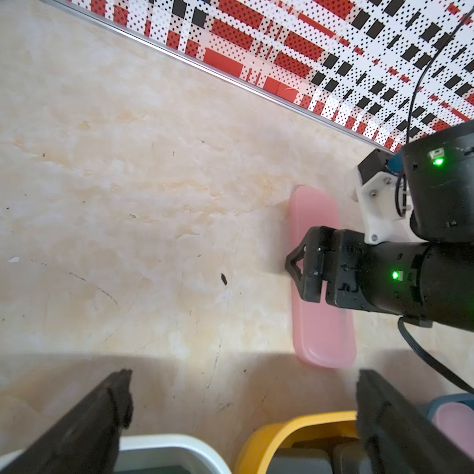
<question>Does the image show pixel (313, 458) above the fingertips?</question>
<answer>no</answer>
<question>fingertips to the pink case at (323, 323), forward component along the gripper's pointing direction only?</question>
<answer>15.8 centimeters</answer>
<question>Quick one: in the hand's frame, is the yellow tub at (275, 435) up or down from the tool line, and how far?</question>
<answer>11.1 centimeters down</answer>
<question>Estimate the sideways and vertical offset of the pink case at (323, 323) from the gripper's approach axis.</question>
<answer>9.0 centimeters to the right, then 12.6 centimeters down</answer>
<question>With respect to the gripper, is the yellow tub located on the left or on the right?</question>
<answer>right</answer>
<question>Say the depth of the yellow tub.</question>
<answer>18.4 centimeters</answer>
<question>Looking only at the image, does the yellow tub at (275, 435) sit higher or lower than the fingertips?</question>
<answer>lower</answer>
